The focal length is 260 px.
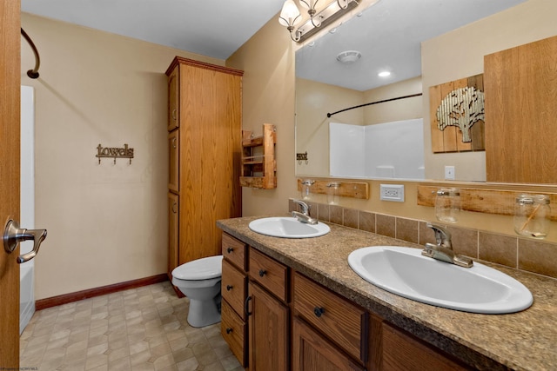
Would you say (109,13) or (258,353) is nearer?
(258,353)

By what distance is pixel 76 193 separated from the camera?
236 centimetres

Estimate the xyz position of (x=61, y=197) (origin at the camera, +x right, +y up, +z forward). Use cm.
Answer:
(-190, -11, 229)

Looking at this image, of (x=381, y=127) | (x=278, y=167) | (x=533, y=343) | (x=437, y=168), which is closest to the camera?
(x=533, y=343)

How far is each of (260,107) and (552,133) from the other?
6.30 feet

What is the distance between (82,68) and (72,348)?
226 cm

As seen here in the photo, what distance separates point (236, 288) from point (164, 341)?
0.80 metres

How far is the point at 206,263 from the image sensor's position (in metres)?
2.17

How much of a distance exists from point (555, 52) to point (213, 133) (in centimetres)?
223

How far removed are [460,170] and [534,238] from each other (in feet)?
1.08

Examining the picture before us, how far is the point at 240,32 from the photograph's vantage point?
2.44 meters

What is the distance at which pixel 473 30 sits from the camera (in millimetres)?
1009

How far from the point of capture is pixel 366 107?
1.43m

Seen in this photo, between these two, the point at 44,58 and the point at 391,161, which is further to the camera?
the point at 44,58

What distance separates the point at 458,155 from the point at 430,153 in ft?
0.37

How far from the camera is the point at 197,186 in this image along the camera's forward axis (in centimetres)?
241

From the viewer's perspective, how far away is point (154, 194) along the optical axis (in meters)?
2.70

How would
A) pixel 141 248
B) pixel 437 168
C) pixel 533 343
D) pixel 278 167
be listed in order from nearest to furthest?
1. pixel 533 343
2. pixel 437 168
3. pixel 278 167
4. pixel 141 248

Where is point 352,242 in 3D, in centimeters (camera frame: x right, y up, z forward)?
(34, -26, 120)

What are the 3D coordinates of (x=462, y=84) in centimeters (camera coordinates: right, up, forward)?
(73, 40, 104)

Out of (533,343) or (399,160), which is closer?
(533,343)

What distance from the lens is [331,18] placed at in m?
1.61

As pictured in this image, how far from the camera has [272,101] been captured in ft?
7.18
